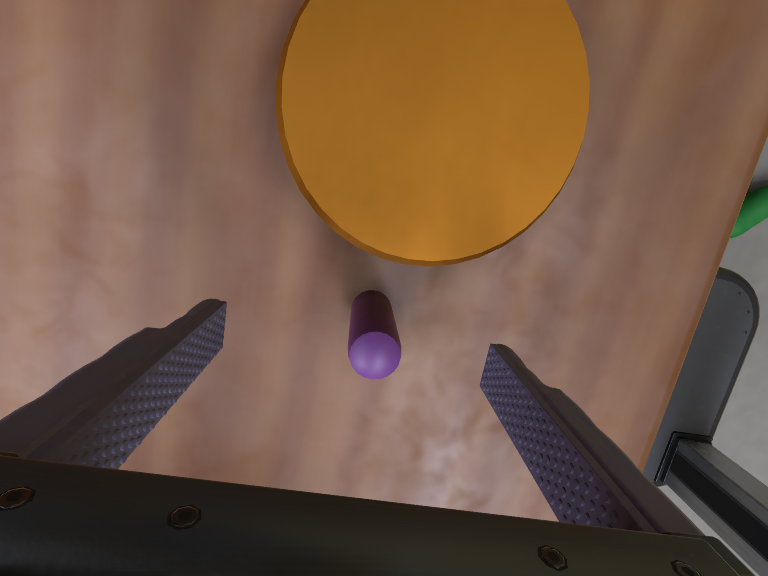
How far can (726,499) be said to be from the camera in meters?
0.85

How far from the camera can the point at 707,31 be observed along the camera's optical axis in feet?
0.78

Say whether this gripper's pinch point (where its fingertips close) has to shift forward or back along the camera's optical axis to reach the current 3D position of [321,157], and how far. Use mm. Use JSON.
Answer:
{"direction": "back", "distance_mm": 31}

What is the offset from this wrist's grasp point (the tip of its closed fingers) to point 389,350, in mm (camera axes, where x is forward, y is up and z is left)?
(-15, 0, -15)

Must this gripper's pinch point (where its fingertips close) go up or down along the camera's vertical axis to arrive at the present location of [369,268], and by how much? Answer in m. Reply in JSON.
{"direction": "up", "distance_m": 0.040}

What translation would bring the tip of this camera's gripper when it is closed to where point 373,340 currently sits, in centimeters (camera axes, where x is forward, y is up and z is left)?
(-1.6, 0.4, -0.8)

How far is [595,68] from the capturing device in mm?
239

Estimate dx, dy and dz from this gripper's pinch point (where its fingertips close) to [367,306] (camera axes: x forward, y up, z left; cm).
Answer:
(2.3, 1.8, -0.4)

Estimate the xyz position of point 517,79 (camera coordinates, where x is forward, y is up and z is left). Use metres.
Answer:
(0.172, 0.086, -0.055)

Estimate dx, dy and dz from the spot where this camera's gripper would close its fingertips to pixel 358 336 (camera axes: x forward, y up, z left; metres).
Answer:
(-0.013, 0.006, -0.001)

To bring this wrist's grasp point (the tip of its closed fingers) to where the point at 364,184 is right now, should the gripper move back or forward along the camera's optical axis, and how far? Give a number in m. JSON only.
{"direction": "back", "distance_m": 0.028}

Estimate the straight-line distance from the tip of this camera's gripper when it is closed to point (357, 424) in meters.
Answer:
0.10

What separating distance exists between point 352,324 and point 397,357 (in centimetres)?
3.5

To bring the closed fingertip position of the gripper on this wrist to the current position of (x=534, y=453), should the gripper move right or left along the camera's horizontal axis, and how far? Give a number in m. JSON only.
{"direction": "right", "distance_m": 0.066}

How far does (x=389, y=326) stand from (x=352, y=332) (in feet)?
0.06

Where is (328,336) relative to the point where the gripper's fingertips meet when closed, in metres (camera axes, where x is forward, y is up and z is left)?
(0.063, -0.003, 0.023)

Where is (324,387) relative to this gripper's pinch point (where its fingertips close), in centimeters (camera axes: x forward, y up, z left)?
(7.1, -3.8, 2.7)

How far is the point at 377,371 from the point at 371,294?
70mm

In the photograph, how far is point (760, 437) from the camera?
52.49 inches

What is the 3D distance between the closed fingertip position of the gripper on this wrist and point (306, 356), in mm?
77
